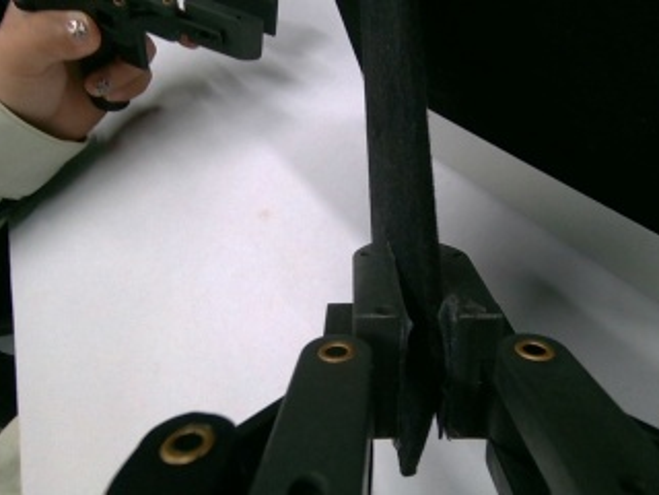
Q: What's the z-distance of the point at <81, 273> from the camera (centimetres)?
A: 28.3 centimetres
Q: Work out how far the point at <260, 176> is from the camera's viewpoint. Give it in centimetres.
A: 24.6 centimetres
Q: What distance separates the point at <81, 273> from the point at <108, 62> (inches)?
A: 5.1 inches
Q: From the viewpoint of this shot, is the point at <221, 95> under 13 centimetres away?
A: no
